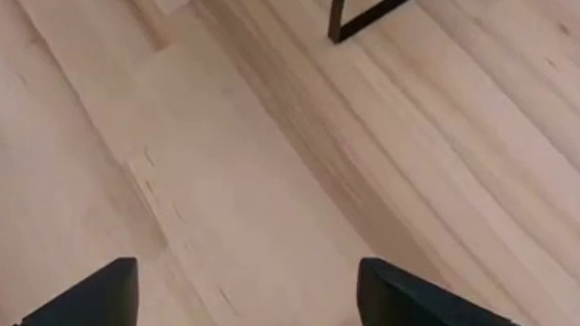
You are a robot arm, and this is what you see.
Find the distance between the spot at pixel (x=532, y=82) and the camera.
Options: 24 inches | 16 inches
16 inches
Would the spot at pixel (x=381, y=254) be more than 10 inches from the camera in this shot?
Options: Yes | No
Yes
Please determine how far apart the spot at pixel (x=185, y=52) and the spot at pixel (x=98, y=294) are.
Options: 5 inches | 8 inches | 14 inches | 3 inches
14 inches
